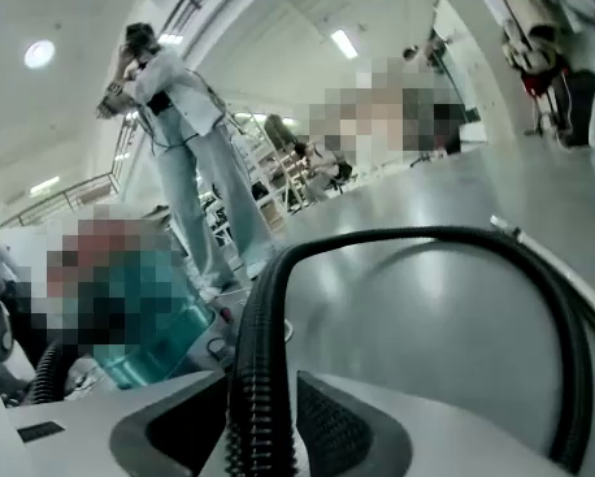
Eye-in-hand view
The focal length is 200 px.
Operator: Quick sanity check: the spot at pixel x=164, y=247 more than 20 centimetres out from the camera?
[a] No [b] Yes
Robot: b
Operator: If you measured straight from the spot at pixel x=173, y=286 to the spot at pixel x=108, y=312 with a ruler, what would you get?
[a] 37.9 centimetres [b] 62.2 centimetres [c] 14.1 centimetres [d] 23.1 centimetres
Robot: c
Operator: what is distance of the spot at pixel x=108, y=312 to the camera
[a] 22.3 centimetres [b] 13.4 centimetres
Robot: a
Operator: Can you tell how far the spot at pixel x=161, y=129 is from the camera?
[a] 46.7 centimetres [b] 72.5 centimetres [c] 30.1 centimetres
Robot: b
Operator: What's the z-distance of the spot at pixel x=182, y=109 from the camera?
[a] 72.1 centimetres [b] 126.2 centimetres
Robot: a
